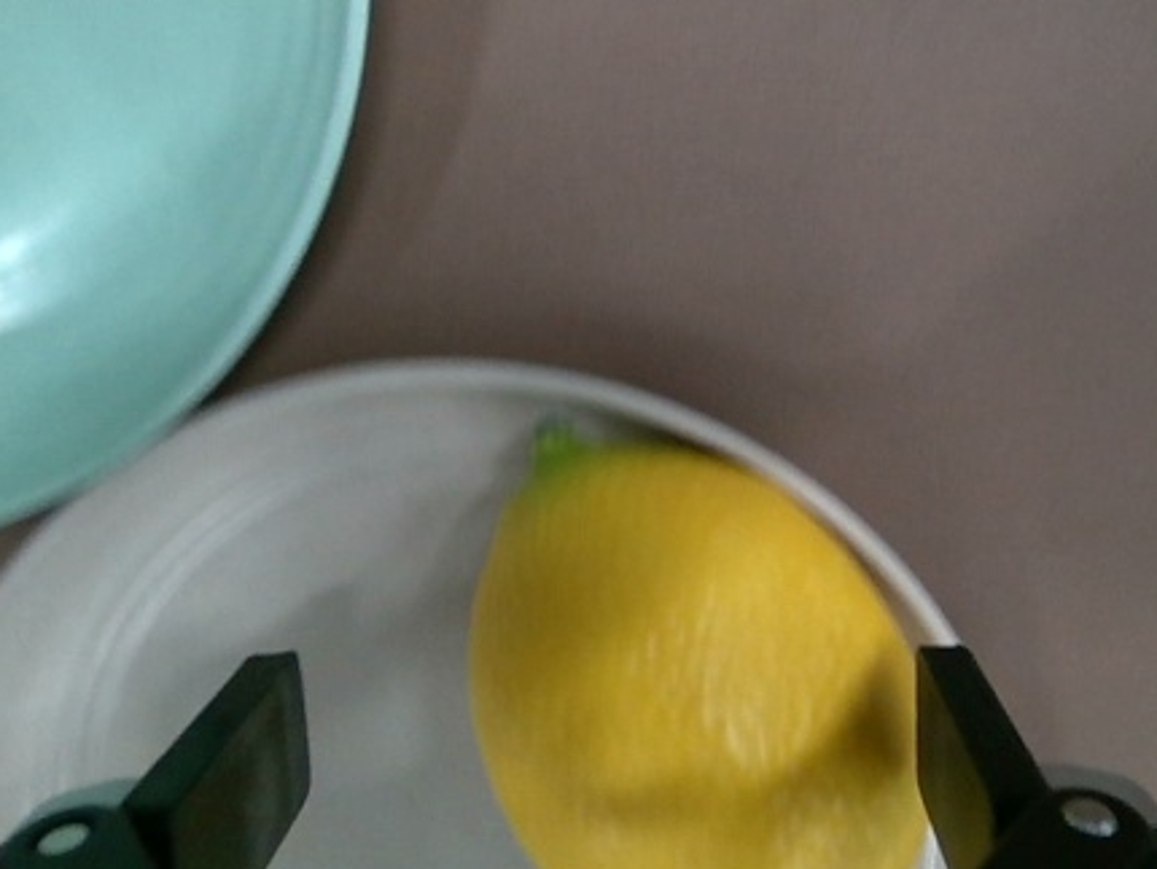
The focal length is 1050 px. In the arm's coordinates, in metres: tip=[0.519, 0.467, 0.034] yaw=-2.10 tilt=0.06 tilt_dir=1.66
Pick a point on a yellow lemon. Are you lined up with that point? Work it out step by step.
Yellow lemon: at (690, 687)
Spot straight below the gripper: (613, 665)
Gap right in the image ≈ 0.013 m
Gap up in the image ≈ 0.009 m, after correcting for the viewing angle (in raw pixels, the point is below the landing spot)
Image right, in the arm's axes = (cos(yaw), sin(yaw)) = (cos(-2.10), sin(-2.10)) = (-0.505, -0.863)
Image up, in the arm's axes = (-sin(yaw), cos(yaw)) = (0.863, -0.505)
Move = gap right · image right + gap up · image up = 0.013 · (-0.505, -0.863) + 0.009 · (0.863, -0.505) = (0.001, -0.016) m
Goal = tip + move = (0.519, 0.467) + (0.001, -0.016) = (0.520, 0.451) m
Distance to move = √(0.001² + (-0.016)²) = 0.016 m
Lined up (within 0.02 m)? 0.016 < 0.02, so yes
